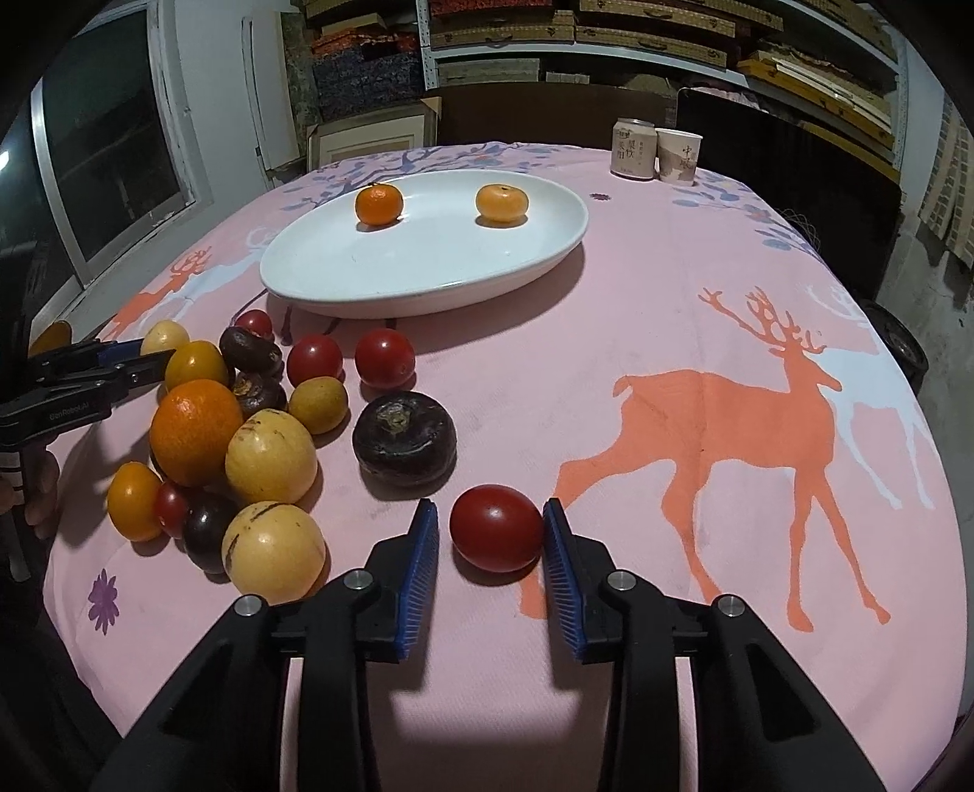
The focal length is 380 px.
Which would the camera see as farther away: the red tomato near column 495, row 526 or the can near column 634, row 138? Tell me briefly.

The can, I'd say.

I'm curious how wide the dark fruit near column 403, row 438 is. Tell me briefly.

roughly 4.1 centimeters

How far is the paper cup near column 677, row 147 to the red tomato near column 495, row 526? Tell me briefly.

About 55.2 centimeters, straight-line.

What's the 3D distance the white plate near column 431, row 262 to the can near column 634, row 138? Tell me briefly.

38.0 centimeters or so.

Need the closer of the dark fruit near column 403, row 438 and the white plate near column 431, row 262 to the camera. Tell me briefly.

Looks like the dark fruit.

